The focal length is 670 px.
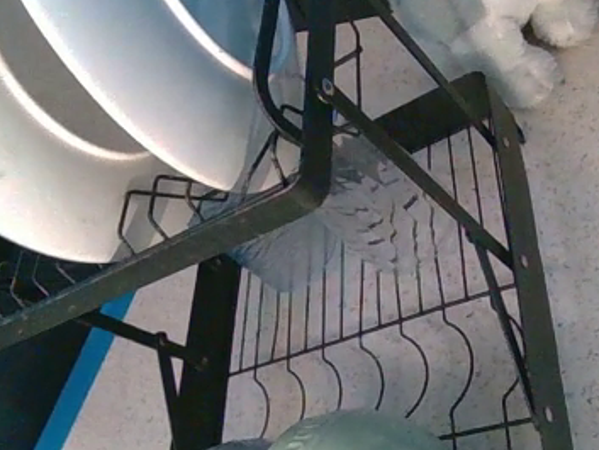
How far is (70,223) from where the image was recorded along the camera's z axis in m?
0.30

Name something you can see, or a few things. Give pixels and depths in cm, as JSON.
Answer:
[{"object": "dish rack", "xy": [313, 97], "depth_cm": 27.0}]

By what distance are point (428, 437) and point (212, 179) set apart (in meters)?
0.17

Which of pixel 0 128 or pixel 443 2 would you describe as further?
pixel 443 2

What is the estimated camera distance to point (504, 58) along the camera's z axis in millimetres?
486

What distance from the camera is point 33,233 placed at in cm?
29.2

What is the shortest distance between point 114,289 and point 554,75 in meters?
0.36

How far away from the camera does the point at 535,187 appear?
0.48 m

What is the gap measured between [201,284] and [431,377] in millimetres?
226

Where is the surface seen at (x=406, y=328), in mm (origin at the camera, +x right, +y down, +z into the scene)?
(76, 74, 466)

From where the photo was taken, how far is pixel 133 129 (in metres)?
0.24

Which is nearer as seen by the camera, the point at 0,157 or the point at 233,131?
the point at 233,131

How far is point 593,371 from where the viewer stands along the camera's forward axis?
1.271 ft

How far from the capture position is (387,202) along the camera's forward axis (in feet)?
1.64

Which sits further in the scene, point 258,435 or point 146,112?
point 258,435

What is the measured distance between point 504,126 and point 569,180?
0.198ft

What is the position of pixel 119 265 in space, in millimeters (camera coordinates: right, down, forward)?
(-81, 19, 303)

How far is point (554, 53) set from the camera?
0.53 metres
